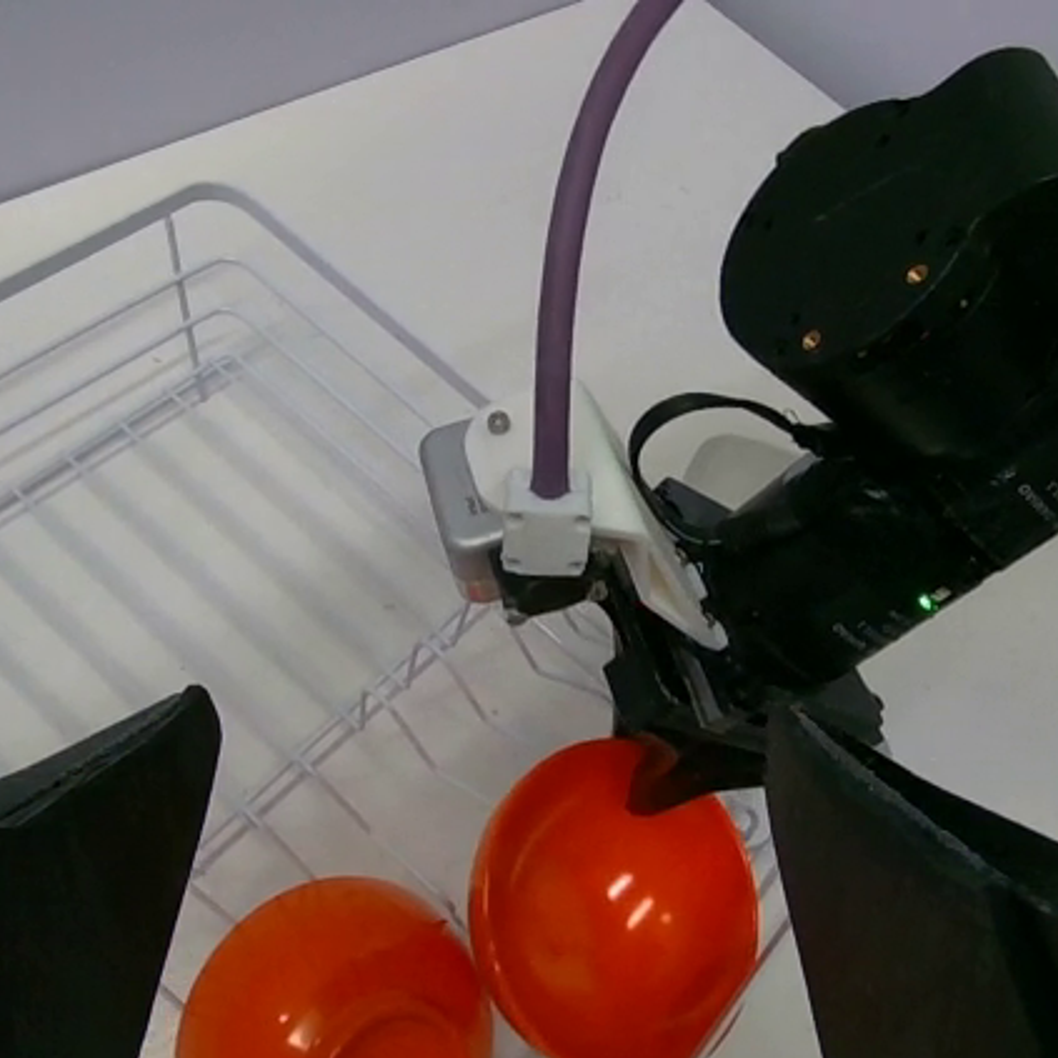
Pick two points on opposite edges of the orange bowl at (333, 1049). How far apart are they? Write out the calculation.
Actual size ≈ 10.3 cm
Opposite edges: (178, 1037), (491, 1037)
Apparent size = 491 - 178 = 313 px
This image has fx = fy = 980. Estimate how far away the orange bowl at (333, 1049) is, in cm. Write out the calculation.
Depth = focal length * actual size / apparent size = 980 * 10.3 / 313 = 32.2 cm
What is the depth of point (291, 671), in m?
0.47
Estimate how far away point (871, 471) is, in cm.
24.2
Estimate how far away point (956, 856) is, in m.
0.09
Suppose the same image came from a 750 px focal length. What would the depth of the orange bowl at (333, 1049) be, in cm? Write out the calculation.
Depth = focal length * actual size / apparent size = 750 * 10.3 / 313 = 24.7 cm
